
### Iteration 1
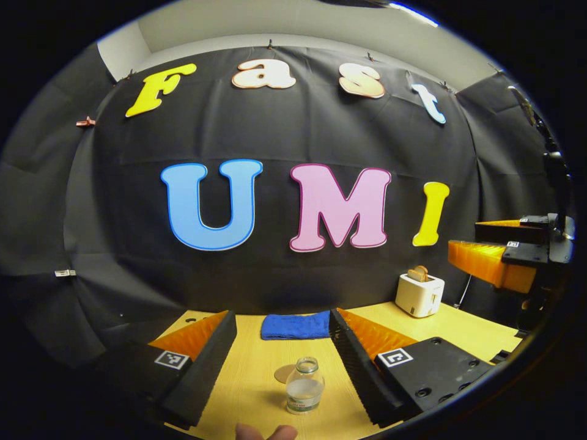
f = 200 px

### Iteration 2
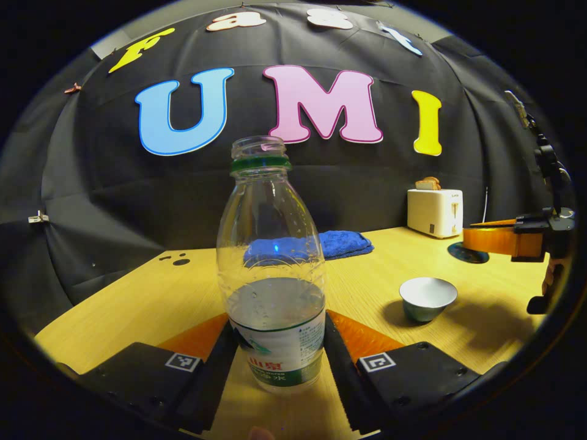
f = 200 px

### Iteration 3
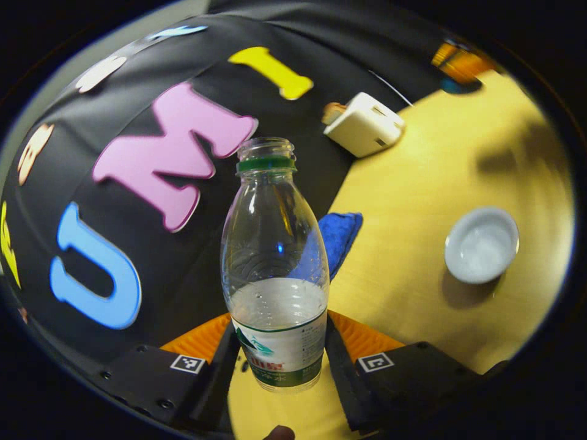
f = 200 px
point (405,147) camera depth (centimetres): 43.1
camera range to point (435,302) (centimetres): 15.6
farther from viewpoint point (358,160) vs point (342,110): point (358,160)
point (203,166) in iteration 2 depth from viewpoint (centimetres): 49.0
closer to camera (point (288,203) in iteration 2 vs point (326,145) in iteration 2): point (288,203) in iteration 2
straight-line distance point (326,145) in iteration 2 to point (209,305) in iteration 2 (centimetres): 53.4
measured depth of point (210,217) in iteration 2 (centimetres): 56.0
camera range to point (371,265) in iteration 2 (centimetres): 41.3
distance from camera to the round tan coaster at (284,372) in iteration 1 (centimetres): 37.4
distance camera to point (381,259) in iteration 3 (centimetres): 30.3
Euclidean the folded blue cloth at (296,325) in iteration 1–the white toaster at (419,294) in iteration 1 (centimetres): 48.6
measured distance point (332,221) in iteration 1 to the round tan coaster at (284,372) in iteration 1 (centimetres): 53.9
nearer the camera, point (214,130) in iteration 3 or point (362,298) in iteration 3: point (362,298) in iteration 3
